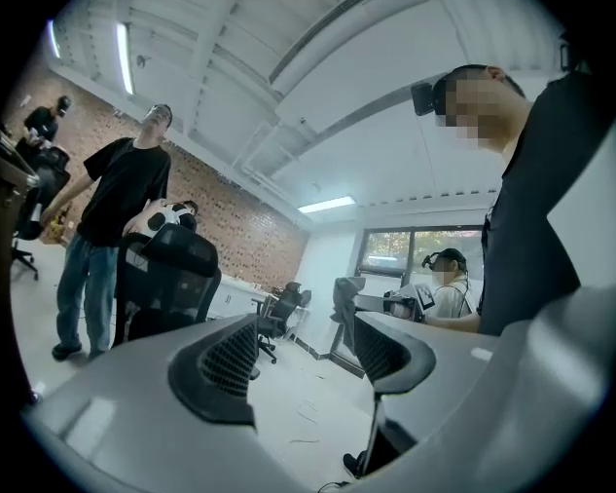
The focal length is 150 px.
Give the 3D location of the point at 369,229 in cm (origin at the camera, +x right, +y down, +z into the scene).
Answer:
(134.5, -37.3, 307.3)

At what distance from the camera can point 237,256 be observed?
2709 millimetres

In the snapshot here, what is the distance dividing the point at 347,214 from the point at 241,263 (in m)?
2.44

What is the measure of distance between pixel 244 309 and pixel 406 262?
292.7cm

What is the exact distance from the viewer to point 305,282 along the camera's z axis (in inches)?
130.92

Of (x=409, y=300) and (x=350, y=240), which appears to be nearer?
(x=409, y=300)

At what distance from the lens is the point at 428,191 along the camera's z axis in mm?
1873

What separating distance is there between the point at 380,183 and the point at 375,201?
1.665ft

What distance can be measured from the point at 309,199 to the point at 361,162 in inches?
54.06

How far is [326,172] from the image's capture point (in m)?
2.22

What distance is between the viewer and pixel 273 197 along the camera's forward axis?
3157 millimetres

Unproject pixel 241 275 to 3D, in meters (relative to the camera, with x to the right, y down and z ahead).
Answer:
(-1.317, 0.575, 2.758)

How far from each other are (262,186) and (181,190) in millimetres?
1582

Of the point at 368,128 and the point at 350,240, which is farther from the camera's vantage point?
the point at 350,240

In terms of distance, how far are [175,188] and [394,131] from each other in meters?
3.31

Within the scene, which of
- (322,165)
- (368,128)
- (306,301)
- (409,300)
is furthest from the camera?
(306,301)

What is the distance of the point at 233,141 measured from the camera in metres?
2.09

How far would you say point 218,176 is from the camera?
2.41m

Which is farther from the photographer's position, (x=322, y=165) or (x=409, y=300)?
(x=322, y=165)

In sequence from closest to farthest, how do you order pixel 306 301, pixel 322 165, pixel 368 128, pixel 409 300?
pixel 409 300 → pixel 368 128 → pixel 322 165 → pixel 306 301

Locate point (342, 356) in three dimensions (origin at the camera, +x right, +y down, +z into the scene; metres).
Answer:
(0.627, 2.025, 2.318)

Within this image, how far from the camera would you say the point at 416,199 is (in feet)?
7.01

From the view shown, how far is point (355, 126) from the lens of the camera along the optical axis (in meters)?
1.26
